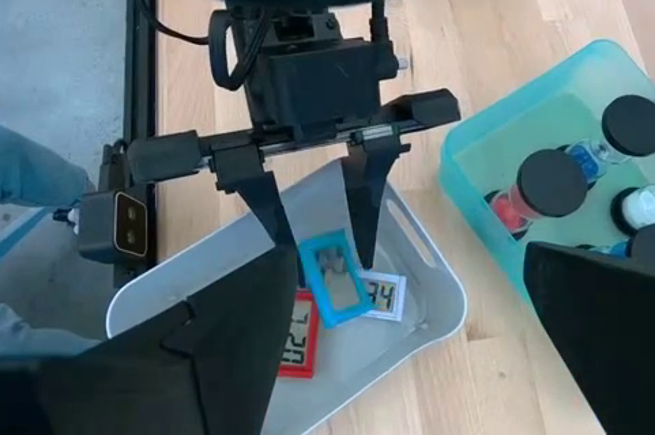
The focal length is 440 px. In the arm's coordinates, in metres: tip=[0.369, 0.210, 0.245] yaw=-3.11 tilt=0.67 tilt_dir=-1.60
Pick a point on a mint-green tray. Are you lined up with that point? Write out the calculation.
Mint-green tray: at (545, 116)
Going straight down, the gripper lands at: (374, 309)
Offset right in the image ≈ 0.163 m
Offset up in the image ≈ 0.179 m
Image right, in the arm's axes = (cos(yaw), sin(yaw)) = (cos(-3.11), sin(-3.11)) = (-1.000, -0.032)
Image up, in the arm's axes = (-sin(yaw), cos(yaw)) = (0.032, -1.000)
Move = offset right × image right + offset up × image up = 0.163 × (-1.000, -0.032) + 0.179 × (0.032, -1.000) = (-0.157, -0.184) m
Goal = tip + move = (0.369, 0.210) + (-0.157, -0.184) = (0.212, 0.026) m
Length of the move = √((-0.157)² + (-0.184)²) = 0.242 m
Lined up (within 0.02 m)? 0.242 ≥ 0.02, so no
